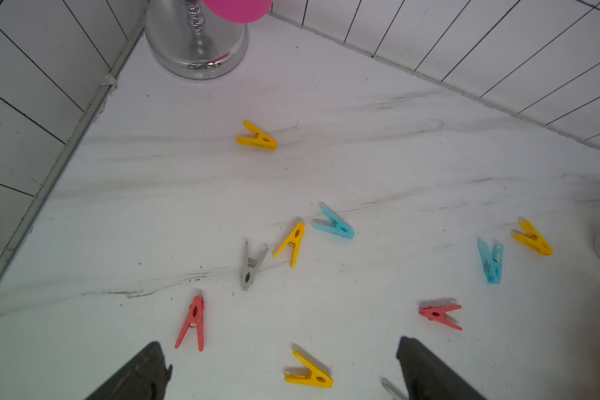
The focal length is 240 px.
Prompt: Suppose you tipped the photo onto its side so its top edge faced right. Which of the yellow clip at column 263, row 141 or the red clothespin at column 194, row 318 would sit nearer the right edge?
Response: the yellow clip

Prompt: Measuring distance in pixels from the image's bottom edge, which of the yellow clip at column 263, row 141 or the red clothespin at column 194, row 318 is farther?
Response: the yellow clip

